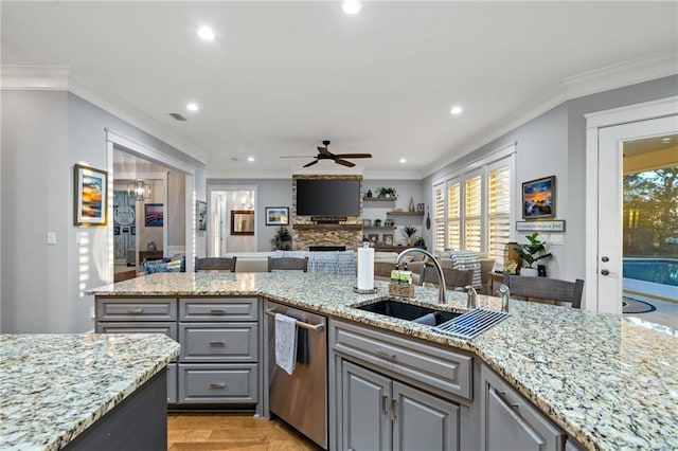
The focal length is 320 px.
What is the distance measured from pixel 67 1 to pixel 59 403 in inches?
101

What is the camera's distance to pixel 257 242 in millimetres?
8234

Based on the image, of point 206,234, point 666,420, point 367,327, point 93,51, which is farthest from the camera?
point 206,234

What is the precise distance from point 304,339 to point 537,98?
12.0 ft

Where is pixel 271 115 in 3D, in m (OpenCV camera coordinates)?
(-0.89, -1.46, 4.23)

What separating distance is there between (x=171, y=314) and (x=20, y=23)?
240 centimetres

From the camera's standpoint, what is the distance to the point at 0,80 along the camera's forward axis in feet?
10.0

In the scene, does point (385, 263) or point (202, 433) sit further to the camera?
point (385, 263)

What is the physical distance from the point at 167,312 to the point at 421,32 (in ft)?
9.02

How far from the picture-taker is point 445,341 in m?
1.25

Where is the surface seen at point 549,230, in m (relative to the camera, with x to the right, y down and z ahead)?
(2.31, 0.05, 3.50)

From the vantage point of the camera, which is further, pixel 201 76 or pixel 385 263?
pixel 385 263

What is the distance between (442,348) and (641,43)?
3082mm

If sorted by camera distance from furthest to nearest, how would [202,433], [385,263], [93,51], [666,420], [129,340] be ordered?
[385,263], [93,51], [202,433], [129,340], [666,420]

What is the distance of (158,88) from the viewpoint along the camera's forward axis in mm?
3398

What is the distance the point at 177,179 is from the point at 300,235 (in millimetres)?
3399

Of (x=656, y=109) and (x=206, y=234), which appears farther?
(x=206, y=234)

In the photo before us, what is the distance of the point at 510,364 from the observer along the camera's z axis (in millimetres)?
994

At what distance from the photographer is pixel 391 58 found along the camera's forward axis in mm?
2781

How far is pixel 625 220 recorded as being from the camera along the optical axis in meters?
2.95

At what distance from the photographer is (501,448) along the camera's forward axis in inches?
40.4

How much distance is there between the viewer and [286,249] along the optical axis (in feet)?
26.4

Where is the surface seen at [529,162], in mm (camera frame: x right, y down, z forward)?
(2325, -771, 3893)
